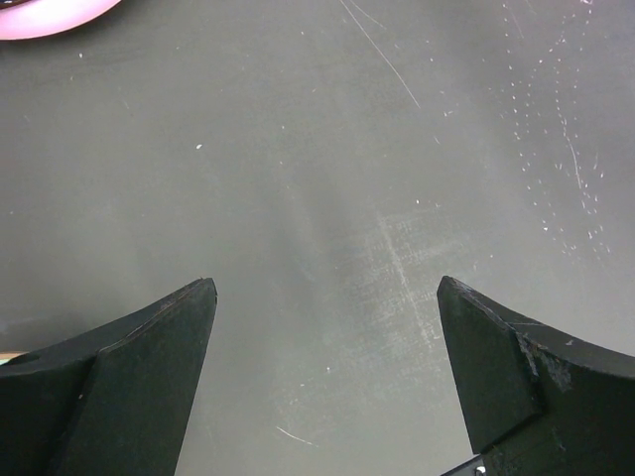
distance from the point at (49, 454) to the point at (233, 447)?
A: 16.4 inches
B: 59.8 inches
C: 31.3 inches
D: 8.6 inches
D

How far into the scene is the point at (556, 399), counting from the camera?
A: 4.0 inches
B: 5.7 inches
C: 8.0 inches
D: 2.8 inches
D

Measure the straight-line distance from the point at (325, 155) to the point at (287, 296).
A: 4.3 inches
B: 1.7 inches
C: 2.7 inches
A

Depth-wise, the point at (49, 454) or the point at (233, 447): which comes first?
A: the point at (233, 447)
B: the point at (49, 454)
B

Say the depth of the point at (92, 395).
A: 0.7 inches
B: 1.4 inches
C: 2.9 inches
C

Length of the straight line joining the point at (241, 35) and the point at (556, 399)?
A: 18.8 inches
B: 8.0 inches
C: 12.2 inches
C

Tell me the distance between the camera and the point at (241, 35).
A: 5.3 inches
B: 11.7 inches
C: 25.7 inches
B

